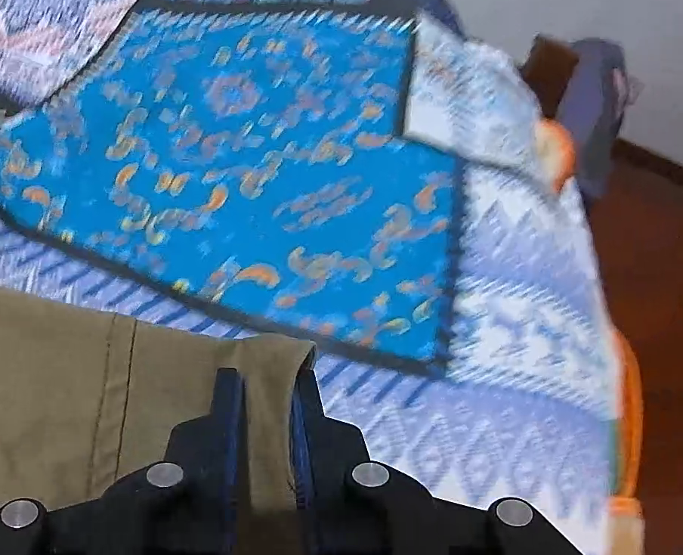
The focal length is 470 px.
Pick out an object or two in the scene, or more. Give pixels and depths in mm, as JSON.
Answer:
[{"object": "patterned blue bedspread", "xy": [274, 134], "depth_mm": 240}]

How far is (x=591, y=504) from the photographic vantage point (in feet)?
0.494

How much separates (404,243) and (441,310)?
0.037 metres

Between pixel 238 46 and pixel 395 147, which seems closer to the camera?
pixel 395 147

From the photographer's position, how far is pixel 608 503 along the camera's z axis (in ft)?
0.509

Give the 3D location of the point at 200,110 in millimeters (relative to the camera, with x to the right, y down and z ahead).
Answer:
(-77, -95, 243)

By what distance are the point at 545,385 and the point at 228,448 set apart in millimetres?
139

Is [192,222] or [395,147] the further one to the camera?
[395,147]

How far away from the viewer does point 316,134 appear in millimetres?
245

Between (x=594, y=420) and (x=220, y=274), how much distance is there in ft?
0.564

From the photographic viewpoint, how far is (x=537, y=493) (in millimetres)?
147

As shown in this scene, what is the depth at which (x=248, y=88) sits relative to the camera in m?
0.265

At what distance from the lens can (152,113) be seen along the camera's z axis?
0.237 meters

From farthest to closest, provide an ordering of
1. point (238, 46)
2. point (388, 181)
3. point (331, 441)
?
point (238, 46) > point (388, 181) > point (331, 441)

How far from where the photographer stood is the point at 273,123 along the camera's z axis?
24.6cm

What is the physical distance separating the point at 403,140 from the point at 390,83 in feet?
0.185

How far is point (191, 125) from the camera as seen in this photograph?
0.234 meters

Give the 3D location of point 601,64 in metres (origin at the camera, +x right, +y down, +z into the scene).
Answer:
(0.727, -0.555, 1.024)
